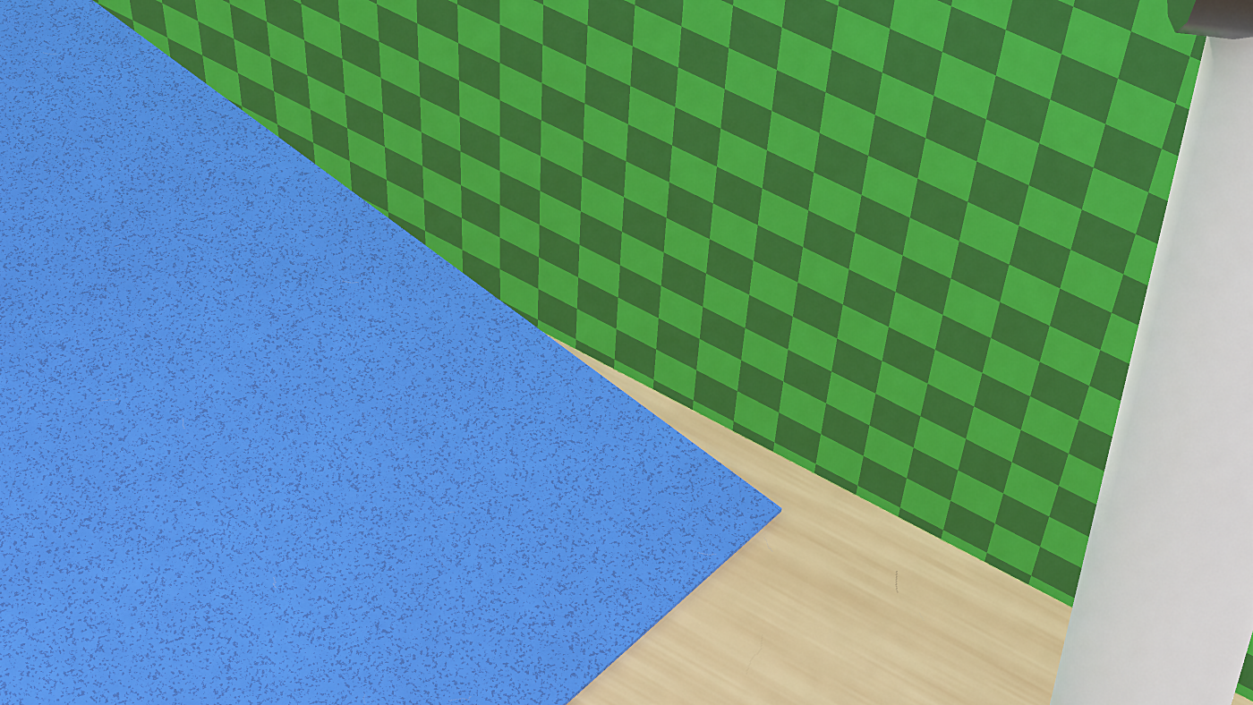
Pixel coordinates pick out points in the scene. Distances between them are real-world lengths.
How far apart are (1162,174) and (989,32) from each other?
0.125 meters

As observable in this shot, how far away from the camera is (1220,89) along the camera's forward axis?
609mm

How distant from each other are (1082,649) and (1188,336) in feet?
0.406

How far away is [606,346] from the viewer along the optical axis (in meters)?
1.691

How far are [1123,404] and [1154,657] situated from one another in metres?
0.080

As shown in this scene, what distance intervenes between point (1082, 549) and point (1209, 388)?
910 millimetres

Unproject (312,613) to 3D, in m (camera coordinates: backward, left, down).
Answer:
(-0.966, 0.132, 0.110)

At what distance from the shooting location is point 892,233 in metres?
1.438

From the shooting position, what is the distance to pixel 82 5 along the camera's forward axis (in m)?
1.208

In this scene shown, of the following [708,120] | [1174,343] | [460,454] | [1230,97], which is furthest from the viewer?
[708,120]

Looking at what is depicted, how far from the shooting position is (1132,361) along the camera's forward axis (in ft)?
2.207

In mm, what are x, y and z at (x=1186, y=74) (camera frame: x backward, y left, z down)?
(-1227, -300, -149)

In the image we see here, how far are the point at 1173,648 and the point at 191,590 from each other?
0.447 m

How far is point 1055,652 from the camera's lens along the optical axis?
3.189 feet

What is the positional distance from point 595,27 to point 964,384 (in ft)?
1.093

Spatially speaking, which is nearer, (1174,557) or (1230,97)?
(1230,97)

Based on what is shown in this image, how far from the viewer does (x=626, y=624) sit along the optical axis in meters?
0.969

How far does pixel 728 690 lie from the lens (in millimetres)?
953

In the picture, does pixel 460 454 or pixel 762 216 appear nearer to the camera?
pixel 460 454

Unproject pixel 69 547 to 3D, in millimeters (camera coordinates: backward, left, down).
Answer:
(-983, 239, 84)

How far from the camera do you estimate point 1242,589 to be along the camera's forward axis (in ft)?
2.244

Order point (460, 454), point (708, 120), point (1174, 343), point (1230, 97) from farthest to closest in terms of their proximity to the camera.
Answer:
point (708, 120), point (460, 454), point (1174, 343), point (1230, 97)

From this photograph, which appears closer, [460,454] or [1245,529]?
[1245,529]
